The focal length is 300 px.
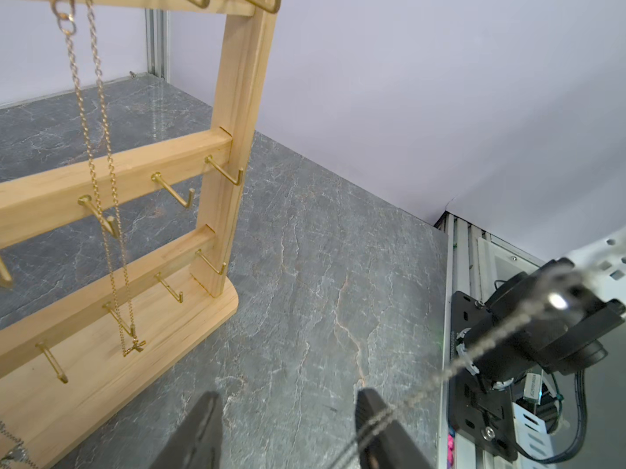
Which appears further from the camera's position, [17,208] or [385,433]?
[17,208]

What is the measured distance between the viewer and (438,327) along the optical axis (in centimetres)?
41.6

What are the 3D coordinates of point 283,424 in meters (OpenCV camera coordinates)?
(-0.027, 0.161, 0.265)

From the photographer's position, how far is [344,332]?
356 millimetres

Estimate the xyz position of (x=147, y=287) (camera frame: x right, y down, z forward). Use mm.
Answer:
(-133, 40, 225)

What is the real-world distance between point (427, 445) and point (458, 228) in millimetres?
425

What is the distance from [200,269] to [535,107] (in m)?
0.57

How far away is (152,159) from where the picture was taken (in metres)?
0.17

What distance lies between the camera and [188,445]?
0.07 m

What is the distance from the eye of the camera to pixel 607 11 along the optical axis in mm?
446

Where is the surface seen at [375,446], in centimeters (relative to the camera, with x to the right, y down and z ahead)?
(1.6, 5.3, 8.0)

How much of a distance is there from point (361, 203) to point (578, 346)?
1.152 ft

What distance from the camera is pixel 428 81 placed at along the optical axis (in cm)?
54.5

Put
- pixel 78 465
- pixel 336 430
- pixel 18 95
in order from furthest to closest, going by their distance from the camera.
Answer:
pixel 18 95 > pixel 336 430 > pixel 78 465

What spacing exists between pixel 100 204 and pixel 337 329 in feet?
0.91

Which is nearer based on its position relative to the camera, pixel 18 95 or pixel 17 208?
pixel 17 208

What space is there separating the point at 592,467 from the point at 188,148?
20.02 inches

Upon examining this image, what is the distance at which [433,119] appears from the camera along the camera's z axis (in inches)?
22.52

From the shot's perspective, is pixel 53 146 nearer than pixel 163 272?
No

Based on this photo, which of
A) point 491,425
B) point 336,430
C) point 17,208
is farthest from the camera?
point 491,425

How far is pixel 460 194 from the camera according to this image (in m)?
0.63

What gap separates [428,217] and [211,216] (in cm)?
53.1

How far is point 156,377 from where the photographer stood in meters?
0.25
